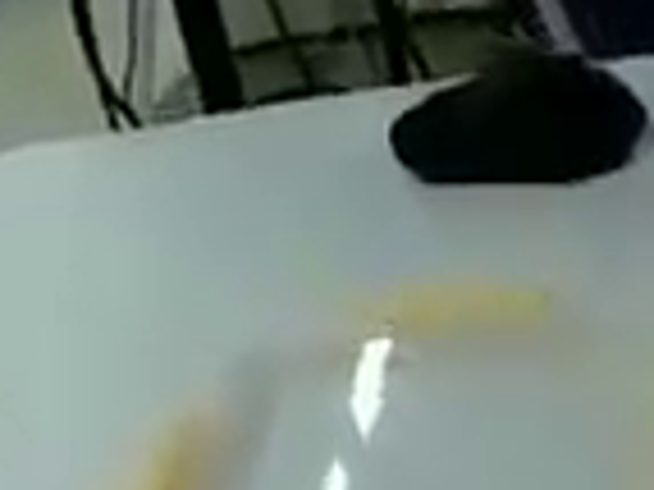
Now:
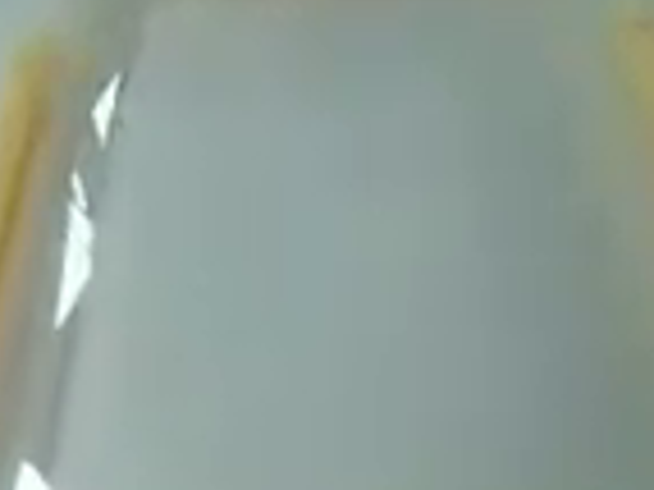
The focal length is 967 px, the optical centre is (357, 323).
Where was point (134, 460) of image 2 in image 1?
out of view
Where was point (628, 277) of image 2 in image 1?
out of view
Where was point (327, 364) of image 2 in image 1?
out of view
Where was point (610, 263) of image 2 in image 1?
out of view
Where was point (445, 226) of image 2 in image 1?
out of view
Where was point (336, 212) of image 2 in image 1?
out of view
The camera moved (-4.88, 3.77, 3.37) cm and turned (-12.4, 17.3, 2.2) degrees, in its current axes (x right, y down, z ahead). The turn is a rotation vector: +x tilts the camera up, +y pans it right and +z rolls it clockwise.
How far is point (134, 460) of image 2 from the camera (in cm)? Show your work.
In image 1: out of view, so can't triangulate
Depth by eye ≈ 15.3 cm
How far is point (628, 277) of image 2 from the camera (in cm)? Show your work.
In image 1: out of view, so can't triangulate
Depth by eye ≈ 17.6 cm
